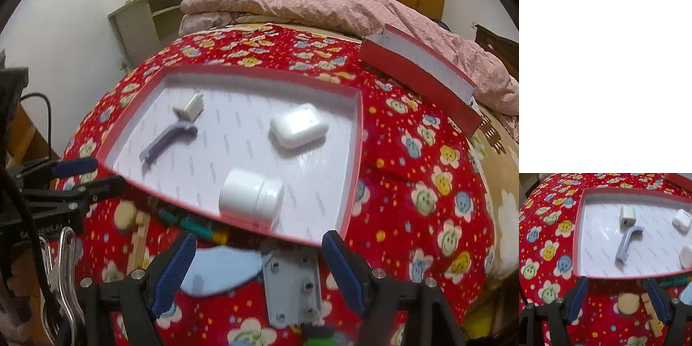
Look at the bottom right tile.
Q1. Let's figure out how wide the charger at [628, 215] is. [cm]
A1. Just about 2.7cm.

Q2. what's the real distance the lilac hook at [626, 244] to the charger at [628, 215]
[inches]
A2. It comes to 2.0in.

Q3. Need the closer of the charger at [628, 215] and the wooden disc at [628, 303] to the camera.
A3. That's the wooden disc.

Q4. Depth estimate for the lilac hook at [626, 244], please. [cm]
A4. Roughly 16.4cm from the viewpoint.

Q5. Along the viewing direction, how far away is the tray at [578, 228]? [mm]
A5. Maybe 164mm.

